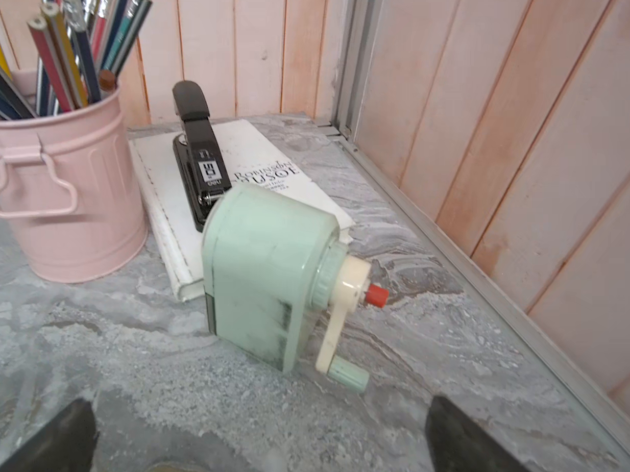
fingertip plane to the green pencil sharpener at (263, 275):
7.4 centimetres
